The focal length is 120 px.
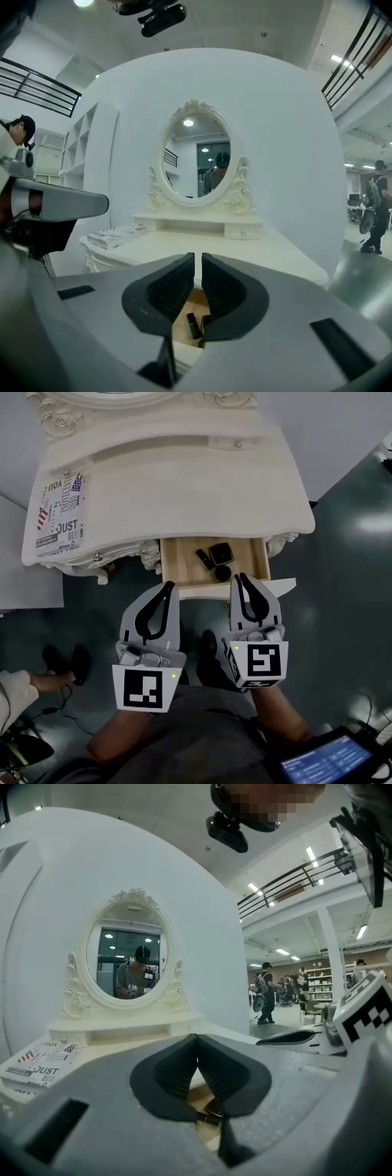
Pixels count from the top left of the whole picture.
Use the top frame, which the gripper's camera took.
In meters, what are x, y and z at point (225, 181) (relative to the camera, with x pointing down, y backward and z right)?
(-0.078, -0.621, 0.162)

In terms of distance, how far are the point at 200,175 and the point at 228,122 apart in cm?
37.5

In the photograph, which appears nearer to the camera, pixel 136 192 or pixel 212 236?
pixel 212 236

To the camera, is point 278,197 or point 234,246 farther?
point 278,197

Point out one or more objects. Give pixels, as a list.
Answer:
- glass mirror (204,164)

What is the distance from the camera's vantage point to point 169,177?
773mm

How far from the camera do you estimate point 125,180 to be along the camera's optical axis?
0.871 meters

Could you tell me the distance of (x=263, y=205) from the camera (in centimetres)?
58.3

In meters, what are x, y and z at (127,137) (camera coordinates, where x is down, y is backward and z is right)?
(-0.513, -0.871, -0.602)

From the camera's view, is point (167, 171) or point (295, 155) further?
point (167, 171)

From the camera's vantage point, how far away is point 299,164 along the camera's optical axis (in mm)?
521

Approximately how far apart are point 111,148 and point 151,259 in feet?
3.650

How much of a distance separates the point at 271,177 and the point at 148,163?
32.05 inches

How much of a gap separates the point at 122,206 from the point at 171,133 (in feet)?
2.332

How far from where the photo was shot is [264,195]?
58.2 centimetres

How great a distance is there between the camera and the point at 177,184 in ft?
2.494

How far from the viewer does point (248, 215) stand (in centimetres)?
58.5

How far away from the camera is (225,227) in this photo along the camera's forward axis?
520 millimetres
